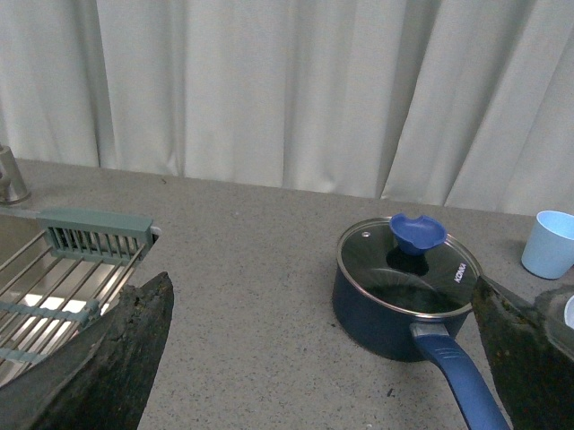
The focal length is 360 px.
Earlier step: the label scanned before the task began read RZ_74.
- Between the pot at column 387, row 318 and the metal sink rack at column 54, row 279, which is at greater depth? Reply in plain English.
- The metal sink rack is the farther one.
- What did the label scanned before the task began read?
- RZ_74
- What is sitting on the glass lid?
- A small blue bowl-like object is sitting on the lid.
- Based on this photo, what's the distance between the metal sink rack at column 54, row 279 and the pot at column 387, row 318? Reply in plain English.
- Just about 52.0 cm.
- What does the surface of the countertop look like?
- It is grey with a fine speckled texture.
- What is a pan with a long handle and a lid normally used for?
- It is normally used for cooking food on a stove.
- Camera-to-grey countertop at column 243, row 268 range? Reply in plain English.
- Roughly 51.7 cm.
